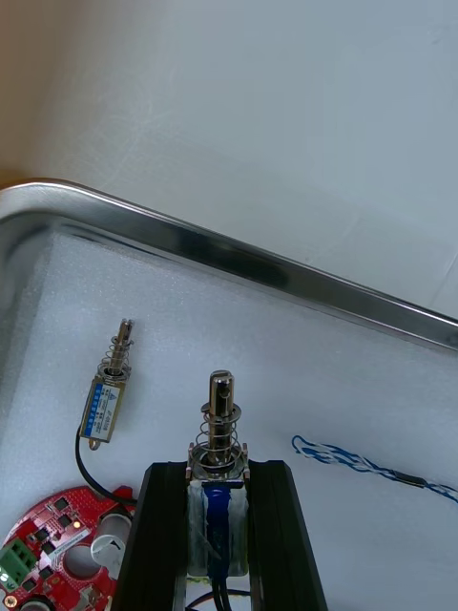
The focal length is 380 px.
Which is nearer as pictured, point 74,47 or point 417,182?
point 74,47

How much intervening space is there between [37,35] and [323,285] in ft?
0.466

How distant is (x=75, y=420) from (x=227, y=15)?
0.597 ft

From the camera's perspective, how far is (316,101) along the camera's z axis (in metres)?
0.152

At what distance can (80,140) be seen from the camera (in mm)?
148

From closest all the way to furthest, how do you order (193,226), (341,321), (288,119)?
(193,226), (288,119), (341,321)

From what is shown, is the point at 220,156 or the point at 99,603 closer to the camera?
the point at 220,156

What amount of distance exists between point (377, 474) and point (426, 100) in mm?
180

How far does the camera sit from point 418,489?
7.86 inches

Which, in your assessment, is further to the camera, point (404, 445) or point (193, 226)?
point (404, 445)

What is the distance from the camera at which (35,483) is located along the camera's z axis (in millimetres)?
180

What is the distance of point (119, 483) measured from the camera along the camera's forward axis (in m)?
0.183

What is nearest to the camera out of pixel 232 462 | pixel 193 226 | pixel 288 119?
pixel 232 462

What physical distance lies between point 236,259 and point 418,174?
9.4 cm

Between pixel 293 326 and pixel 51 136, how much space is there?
12.9 cm

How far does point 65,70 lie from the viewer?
0.463 ft

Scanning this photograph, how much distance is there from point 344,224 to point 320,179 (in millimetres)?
23

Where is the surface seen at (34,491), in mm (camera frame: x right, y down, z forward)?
(-90, 95, 181)

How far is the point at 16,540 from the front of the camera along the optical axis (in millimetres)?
180

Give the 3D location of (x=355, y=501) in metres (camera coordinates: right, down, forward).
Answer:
(0.072, 0.110, 0.198)

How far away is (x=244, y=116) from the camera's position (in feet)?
0.495

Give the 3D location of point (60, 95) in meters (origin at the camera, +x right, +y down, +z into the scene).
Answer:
(-0.061, -0.077, 0.143)

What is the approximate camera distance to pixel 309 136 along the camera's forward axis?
0.155 meters
